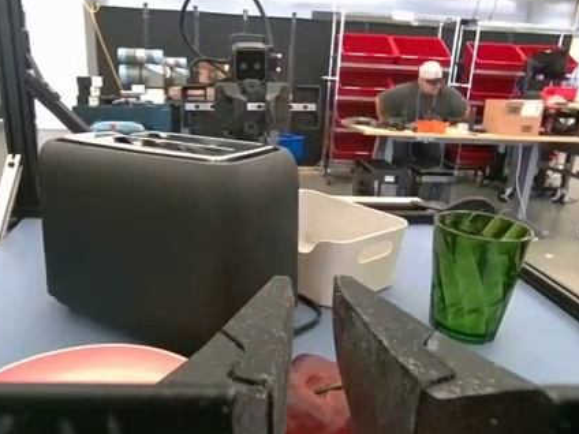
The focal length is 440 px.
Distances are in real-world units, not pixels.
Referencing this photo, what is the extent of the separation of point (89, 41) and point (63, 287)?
4.886 meters

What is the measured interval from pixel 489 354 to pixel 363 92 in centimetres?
405.6

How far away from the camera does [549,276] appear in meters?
0.555

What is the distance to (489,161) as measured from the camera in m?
4.573

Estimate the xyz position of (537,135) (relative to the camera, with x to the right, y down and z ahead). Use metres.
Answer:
(1.710, -0.563, 3.097)

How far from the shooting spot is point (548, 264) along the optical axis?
280.8 cm

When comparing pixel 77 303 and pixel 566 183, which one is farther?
pixel 566 183

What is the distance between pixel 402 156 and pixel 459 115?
1.659 feet

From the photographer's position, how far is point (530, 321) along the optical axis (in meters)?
0.483

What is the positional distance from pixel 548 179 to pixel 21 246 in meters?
4.326

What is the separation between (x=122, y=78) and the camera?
8.756 ft

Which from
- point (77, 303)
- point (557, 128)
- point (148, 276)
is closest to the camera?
point (148, 276)

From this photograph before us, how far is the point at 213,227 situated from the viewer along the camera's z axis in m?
0.327

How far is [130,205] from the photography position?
0.353 m

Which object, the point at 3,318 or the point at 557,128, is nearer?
the point at 3,318

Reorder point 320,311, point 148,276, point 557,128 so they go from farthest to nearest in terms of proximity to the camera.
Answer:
point 557,128, point 320,311, point 148,276

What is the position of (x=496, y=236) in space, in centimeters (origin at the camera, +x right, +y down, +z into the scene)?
(21.4, 2.0, 46.4)

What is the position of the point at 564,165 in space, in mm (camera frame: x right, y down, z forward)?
(2305, -431, 3769)

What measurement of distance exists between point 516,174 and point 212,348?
398.5 cm

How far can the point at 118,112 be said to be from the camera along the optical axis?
2589 millimetres

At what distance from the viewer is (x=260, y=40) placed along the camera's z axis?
0.580m

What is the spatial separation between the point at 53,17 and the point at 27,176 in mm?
4718

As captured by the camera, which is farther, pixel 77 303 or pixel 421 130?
pixel 421 130
